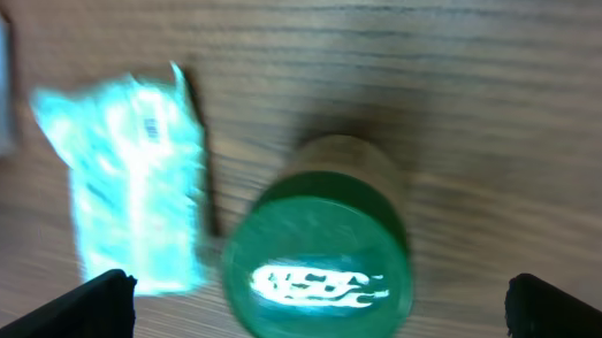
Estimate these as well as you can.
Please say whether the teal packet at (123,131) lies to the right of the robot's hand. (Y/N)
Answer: N
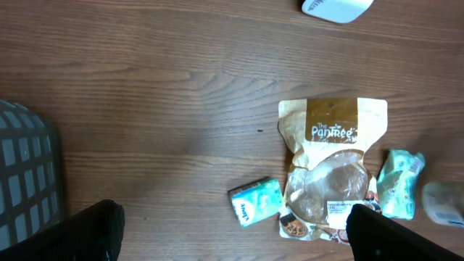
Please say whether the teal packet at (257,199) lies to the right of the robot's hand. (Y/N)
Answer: Y
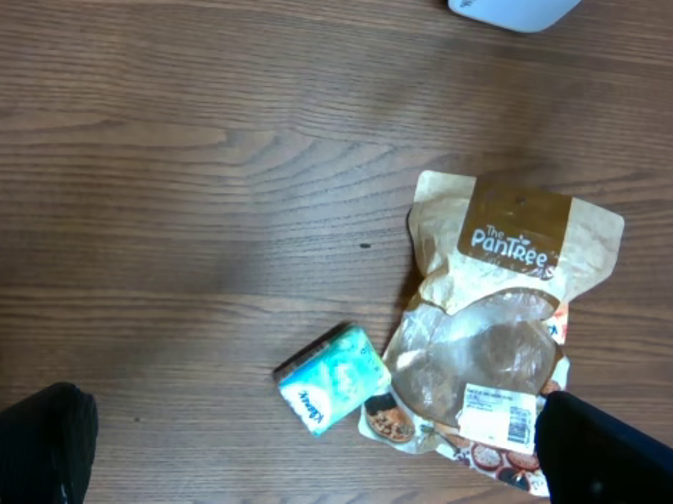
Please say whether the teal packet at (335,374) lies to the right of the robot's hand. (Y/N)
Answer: Y
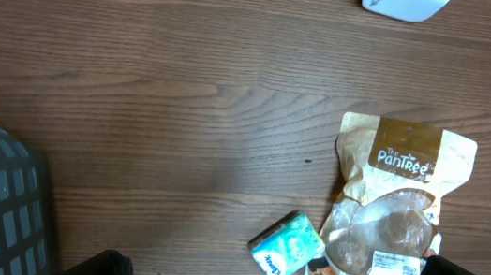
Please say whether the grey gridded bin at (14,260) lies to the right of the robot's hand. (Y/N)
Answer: N
